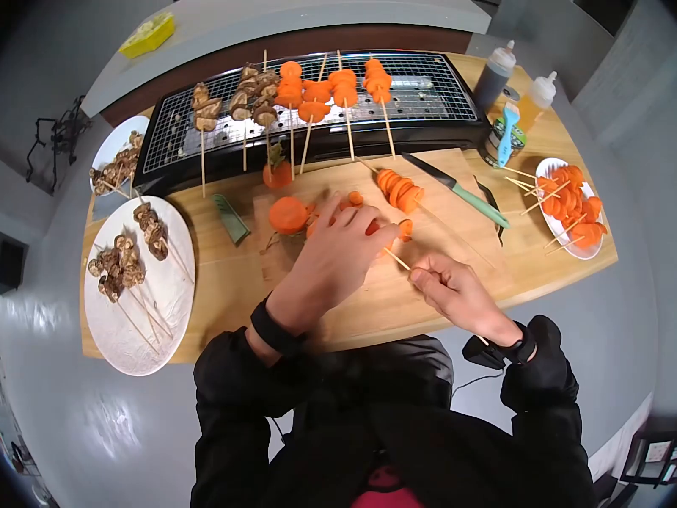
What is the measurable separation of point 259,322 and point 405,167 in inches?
11.49

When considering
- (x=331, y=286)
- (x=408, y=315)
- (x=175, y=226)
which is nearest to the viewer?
(x=331, y=286)

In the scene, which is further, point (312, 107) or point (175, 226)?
point (175, 226)

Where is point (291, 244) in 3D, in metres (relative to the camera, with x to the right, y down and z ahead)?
(-0.063, -0.012, 0.341)

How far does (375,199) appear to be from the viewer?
0.361 m

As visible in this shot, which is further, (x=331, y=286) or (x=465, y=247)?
(x=465, y=247)

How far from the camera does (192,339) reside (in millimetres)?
333

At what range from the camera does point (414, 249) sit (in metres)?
0.333

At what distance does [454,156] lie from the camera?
0.367 metres

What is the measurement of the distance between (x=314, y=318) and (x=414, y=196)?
0.658 feet

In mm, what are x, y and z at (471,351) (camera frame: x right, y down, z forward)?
(166, 124, 282)

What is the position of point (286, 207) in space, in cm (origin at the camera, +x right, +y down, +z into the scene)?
(-6.7, -5.9, 32.3)

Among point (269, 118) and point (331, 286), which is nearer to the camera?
point (331, 286)

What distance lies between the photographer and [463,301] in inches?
9.79

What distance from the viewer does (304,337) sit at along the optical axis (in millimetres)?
258

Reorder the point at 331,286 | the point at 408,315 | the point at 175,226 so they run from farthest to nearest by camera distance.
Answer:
the point at 175,226 > the point at 408,315 > the point at 331,286

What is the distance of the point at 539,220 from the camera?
0.356 m

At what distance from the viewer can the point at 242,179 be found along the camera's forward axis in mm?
395

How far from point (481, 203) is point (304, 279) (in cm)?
27.8

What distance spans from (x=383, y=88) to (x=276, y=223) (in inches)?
9.87

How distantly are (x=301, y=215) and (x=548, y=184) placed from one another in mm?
403

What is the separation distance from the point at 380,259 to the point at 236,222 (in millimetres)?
217

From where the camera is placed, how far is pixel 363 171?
1.193ft
